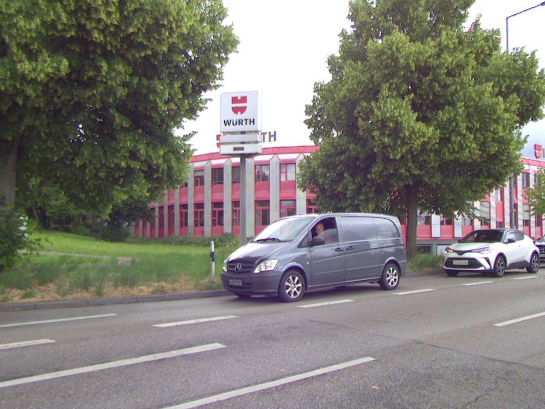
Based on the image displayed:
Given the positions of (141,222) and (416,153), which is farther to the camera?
(141,222)

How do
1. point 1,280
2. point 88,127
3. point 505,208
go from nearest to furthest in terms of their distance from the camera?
point 1,280 → point 88,127 → point 505,208

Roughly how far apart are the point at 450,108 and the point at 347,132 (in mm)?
4163

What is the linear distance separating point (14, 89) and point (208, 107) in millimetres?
4273

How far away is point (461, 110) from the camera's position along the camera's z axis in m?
17.1

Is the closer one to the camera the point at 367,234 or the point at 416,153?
the point at 367,234

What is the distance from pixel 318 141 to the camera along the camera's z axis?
20845mm

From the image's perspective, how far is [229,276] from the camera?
36.1 ft

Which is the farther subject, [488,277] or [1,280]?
[488,277]

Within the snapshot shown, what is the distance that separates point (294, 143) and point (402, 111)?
80.6 feet

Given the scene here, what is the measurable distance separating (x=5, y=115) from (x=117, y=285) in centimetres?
431

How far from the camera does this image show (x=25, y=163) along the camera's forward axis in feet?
50.3

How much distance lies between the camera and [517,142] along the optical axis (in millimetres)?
17792

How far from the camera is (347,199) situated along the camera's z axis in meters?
19.1

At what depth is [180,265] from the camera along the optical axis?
46.0 ft

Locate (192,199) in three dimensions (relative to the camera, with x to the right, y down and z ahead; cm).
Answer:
(-697, -38, 4451)

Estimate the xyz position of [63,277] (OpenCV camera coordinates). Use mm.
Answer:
(-4450, 1492, 10801)

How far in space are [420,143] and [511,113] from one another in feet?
12.4

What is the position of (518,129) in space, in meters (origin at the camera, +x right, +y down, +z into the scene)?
(10.22, -2.99, 21.51)

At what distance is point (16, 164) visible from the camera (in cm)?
1250

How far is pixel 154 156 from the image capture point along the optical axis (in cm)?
1194

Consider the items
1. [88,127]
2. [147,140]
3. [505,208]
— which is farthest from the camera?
[505,208]

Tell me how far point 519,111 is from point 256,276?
14718 millimetres
